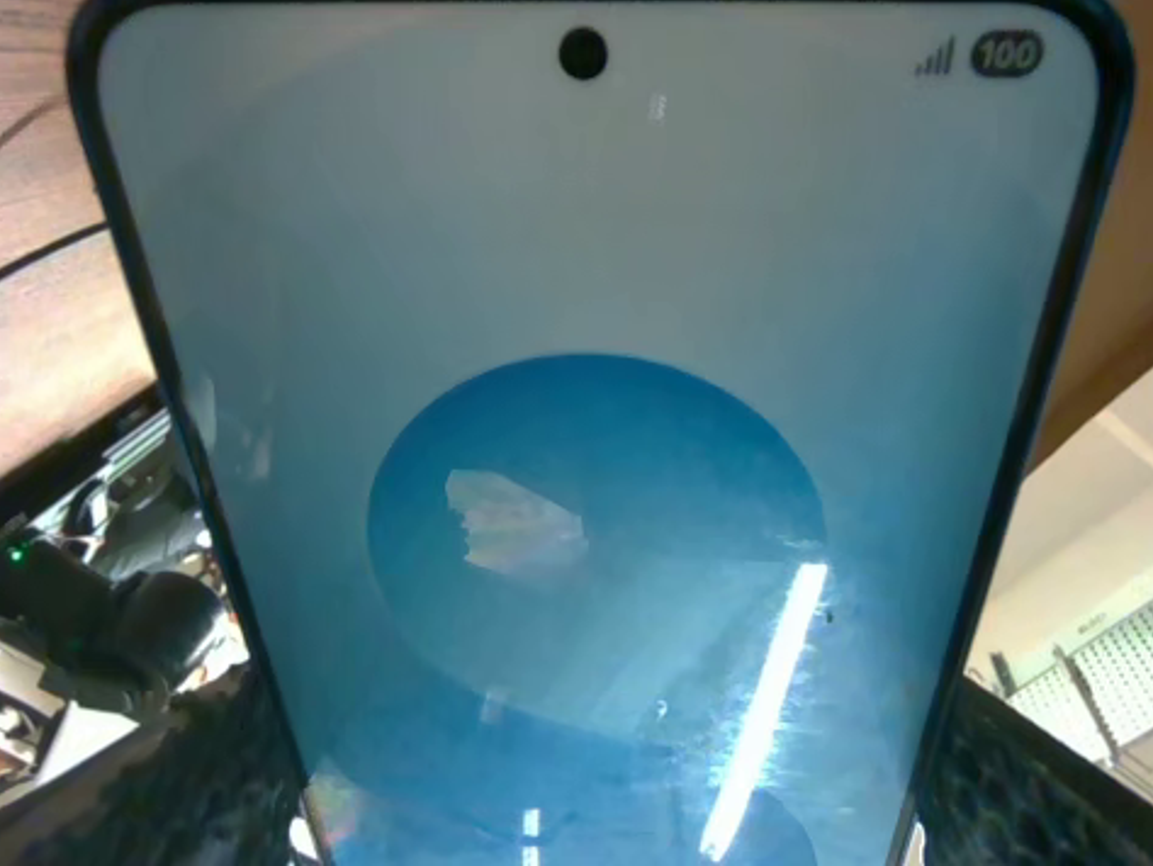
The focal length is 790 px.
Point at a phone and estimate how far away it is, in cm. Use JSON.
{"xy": [604, 271], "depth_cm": 6.3}
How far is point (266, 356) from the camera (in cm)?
6.7
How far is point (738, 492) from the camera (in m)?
0.07
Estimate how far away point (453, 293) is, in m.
0.06
